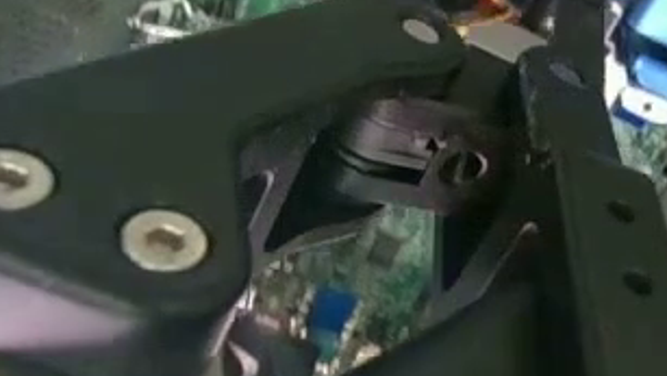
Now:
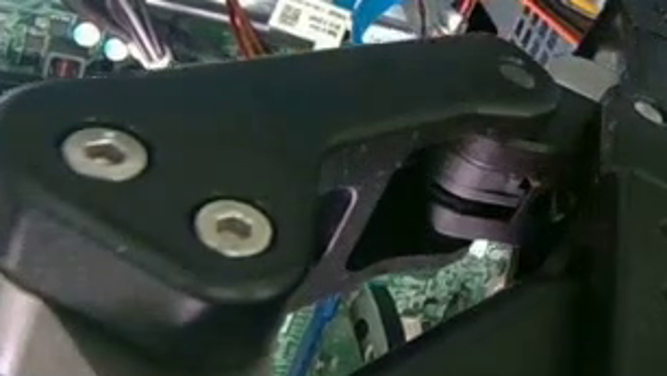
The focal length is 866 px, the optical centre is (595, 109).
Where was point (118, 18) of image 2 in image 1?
out of view
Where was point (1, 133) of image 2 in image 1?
on the gripper
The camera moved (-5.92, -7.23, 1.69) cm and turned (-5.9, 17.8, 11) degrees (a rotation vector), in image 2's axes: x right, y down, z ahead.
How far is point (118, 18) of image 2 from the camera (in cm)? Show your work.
Match in image 1: out of view, so can't triangulate
Depth: about 21.6 cm
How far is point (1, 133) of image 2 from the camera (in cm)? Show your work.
Match in image 1: it moves with the camera, so can't triangulate
Depth: about 6.6 cm
